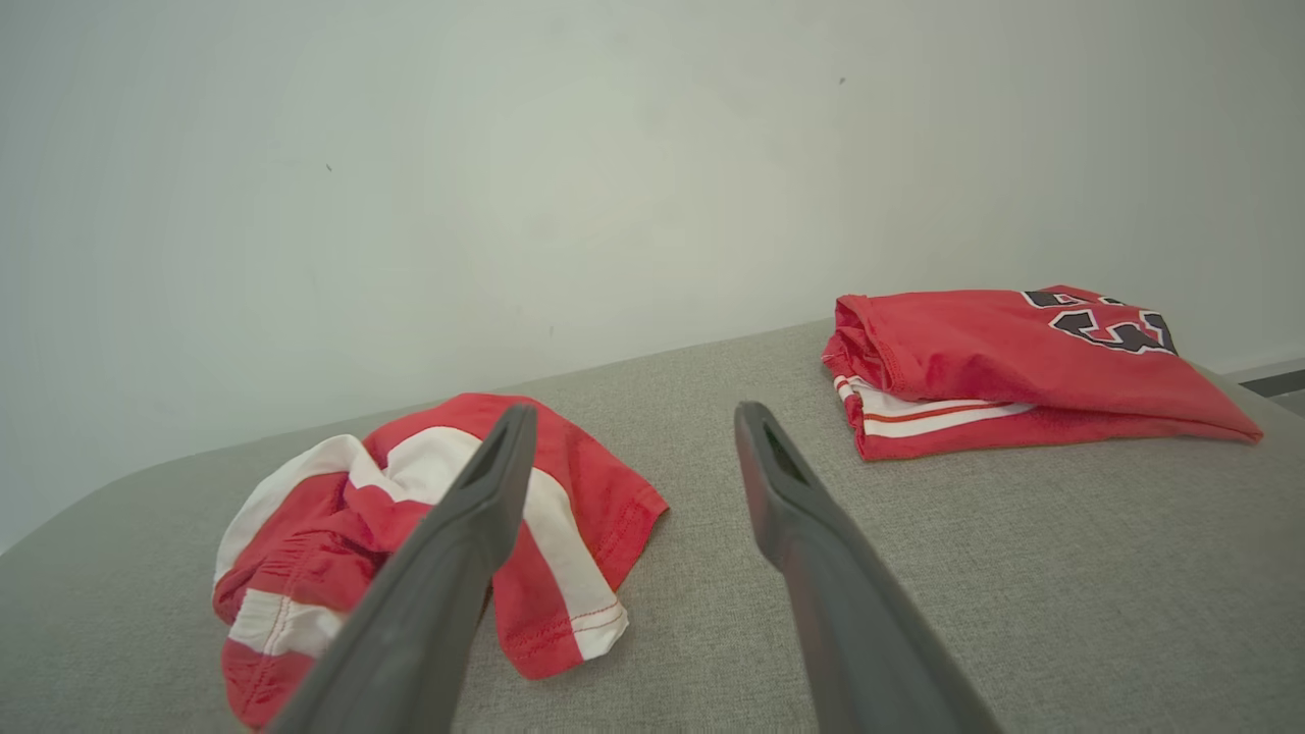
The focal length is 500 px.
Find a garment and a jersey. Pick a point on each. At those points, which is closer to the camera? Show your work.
Garment: pixel (383, 516), depth ≈ 20.4 cm
Jersey: pixel (1020, 367), depth ≈ 26.8 cm
Comparison: 20.4 < 26.8
Answer: garment
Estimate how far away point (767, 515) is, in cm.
8.7
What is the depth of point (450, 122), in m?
0.533
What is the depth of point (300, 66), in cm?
50.8
